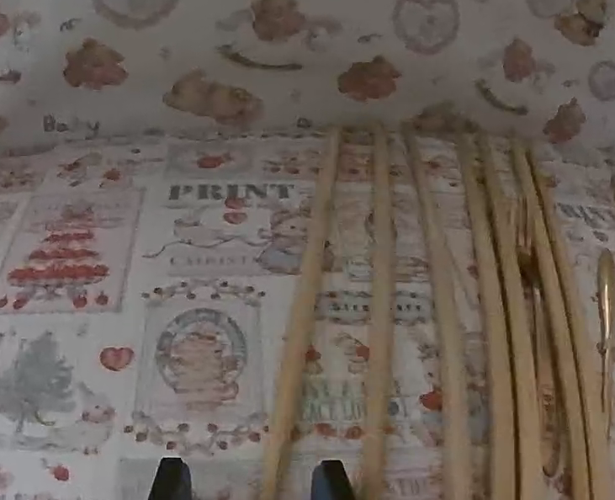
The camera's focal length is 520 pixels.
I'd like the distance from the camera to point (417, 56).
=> 0.244 metres
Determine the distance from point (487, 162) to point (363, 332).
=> 0.142 metres
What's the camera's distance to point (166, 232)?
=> 0.196 metres
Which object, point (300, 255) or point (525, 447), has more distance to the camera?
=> Point (300, 255)
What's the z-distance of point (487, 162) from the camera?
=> 0.260 metres
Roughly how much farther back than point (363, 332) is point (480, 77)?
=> 0.091 metres
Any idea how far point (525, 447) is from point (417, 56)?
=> 0.188 metres
